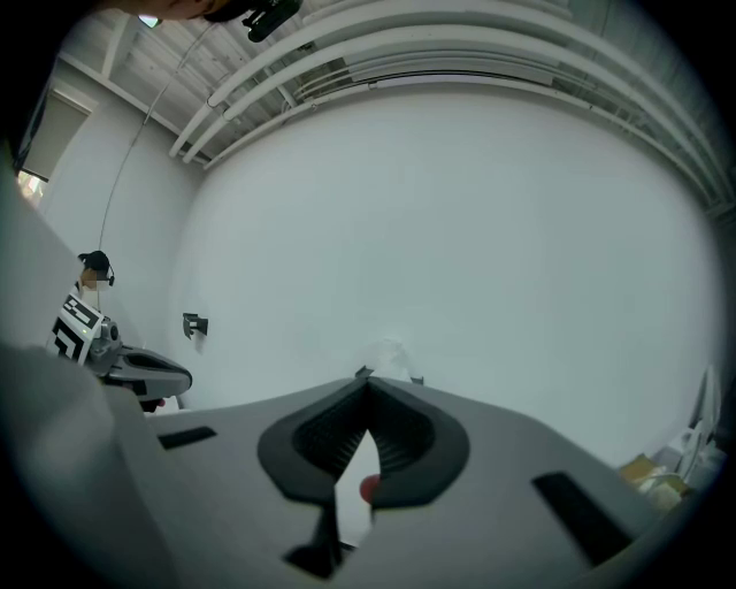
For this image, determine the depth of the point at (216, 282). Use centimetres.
77.7 centimetres, roughly.
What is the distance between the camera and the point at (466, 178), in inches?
About 18.5 inches.
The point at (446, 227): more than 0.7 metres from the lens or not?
no
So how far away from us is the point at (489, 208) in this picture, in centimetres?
It's 43.5 centimetres away.
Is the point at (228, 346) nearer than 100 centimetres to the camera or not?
yes
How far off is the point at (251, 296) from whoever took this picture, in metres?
Close to 0.662 metres.
